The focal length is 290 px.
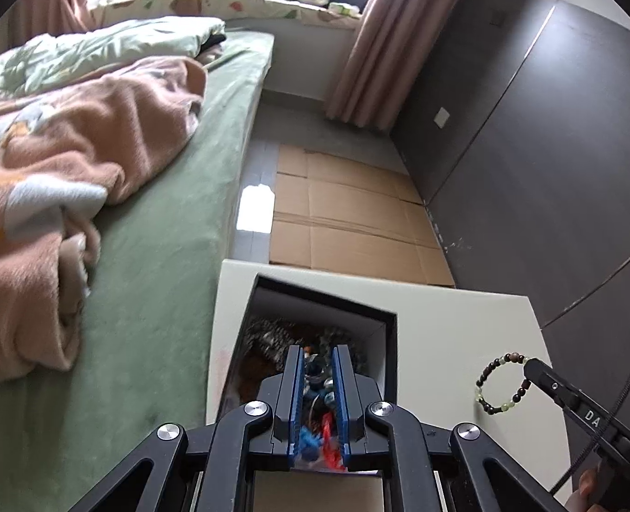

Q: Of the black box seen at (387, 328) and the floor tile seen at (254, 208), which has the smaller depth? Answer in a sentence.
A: That would be the black box.
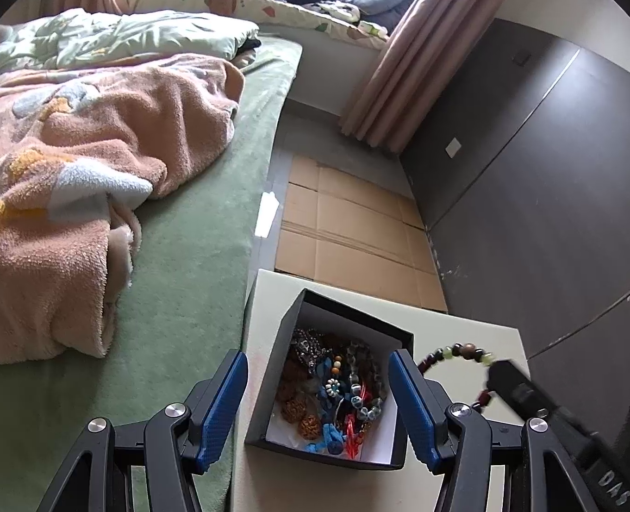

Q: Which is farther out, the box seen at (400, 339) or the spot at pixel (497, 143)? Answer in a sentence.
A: The spot at pixel (497, 143) is further.
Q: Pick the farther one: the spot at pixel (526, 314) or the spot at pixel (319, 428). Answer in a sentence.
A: My answer is the spot at pixel (526, 314).
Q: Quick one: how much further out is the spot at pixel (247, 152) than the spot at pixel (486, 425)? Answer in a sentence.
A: The gap is 0.339 m.
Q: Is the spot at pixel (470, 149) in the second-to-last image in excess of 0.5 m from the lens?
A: yes
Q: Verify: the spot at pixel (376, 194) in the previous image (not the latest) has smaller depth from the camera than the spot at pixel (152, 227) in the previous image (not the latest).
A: no
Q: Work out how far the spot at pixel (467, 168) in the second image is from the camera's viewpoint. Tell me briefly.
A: Around 1.092 m.
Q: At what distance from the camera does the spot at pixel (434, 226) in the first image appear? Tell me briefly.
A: Depth: 1.155 m.
